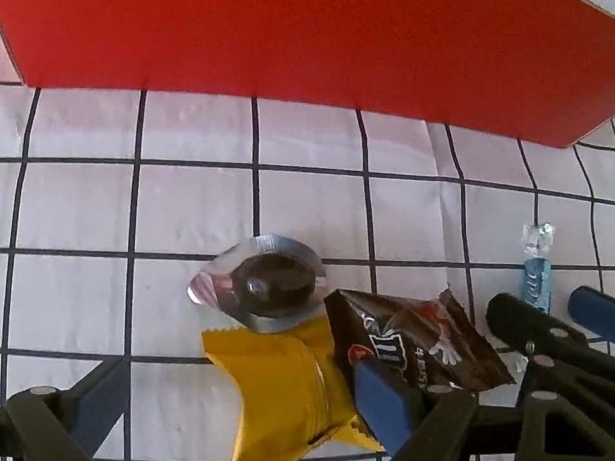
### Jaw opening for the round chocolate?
2.9 centimeters

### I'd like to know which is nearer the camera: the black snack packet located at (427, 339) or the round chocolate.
the black snack packet

